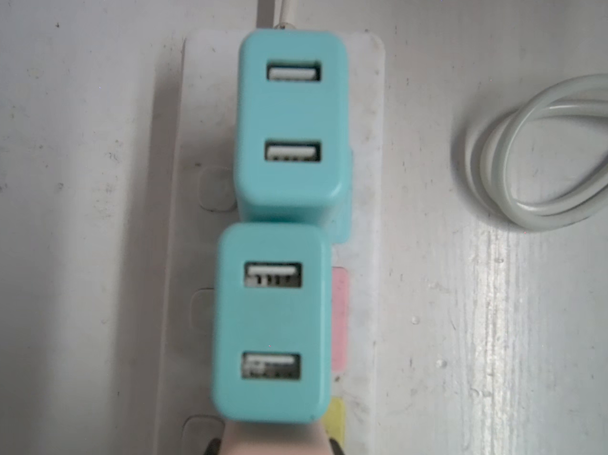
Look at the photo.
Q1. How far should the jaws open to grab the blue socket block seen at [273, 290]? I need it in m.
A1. 0.025

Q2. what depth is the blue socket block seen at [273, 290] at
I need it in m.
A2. 0.069

